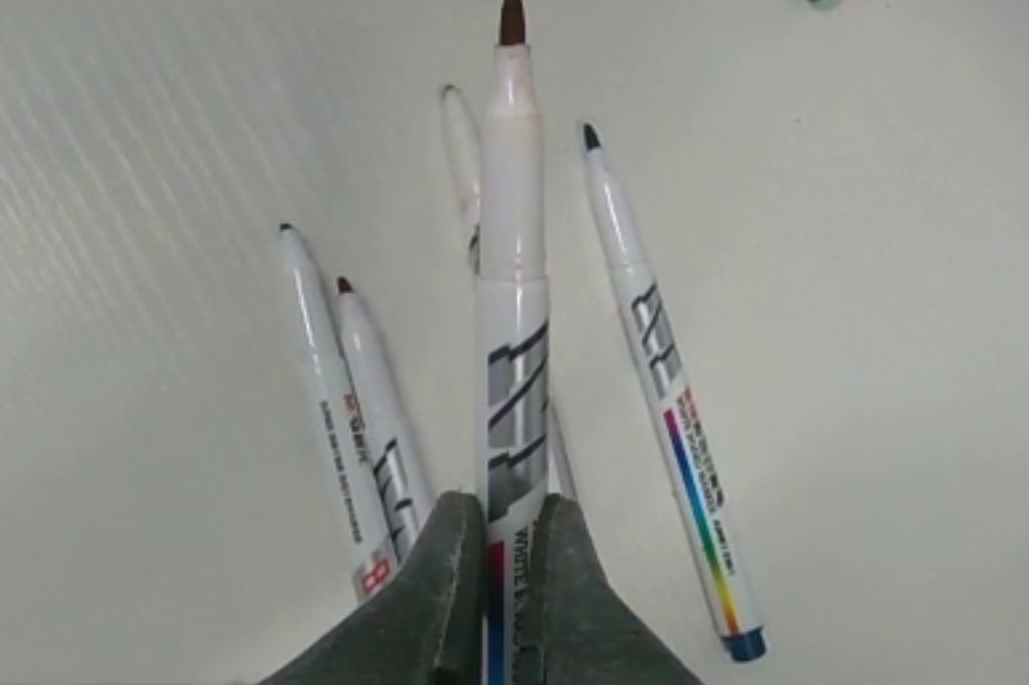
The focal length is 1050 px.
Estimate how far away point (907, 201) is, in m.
0.290
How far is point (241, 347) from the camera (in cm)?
21.9
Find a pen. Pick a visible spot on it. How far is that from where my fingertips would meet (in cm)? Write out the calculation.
Where the fingertips would meet: pixel (571, 530), depth ≈ 14.9 cm
Pen: pixel (699, 491), depth ≈ 24.9 cm
Forward = object depth − fingertip depth = 24.9 − 14.9 = 10.0 cm
Right of the fingertips ≈ 3.1 cm
Down from the fingertips ≈ 0.3 cm
Total distance = √(forward² + right² + down²) = √(10.0² + 3.1² + 0.3²) = 10.5 cm
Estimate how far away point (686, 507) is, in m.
0.250
